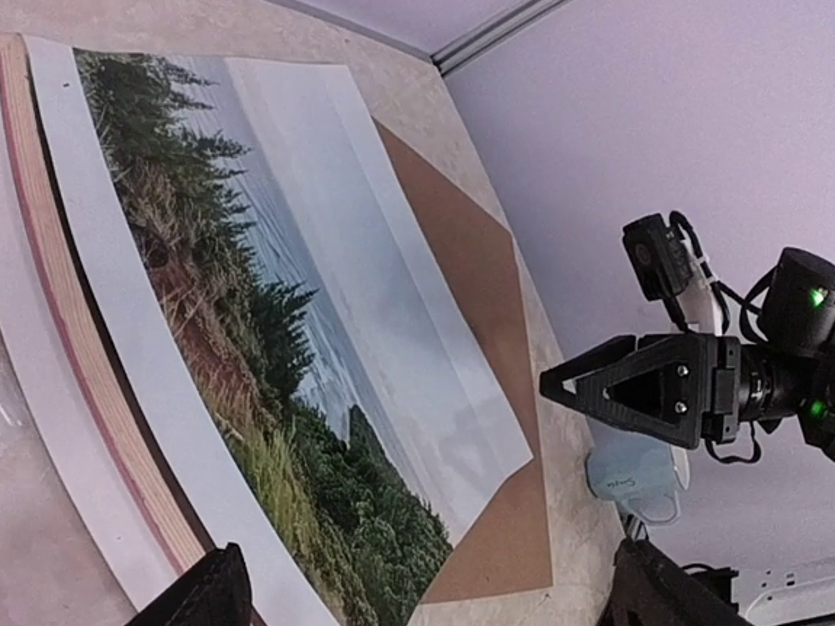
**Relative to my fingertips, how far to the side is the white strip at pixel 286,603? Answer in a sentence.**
With respect to the gripper tips, the lateral displacement of the white strip at pixel 286,603 is 6.8 centimeters left.

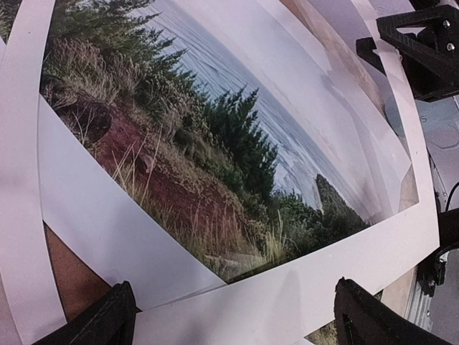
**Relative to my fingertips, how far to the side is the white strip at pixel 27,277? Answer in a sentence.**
With respect to the gripper tips, the lateral displacement of the white strip at pixel 27,277 is 8.7 centimeters left.

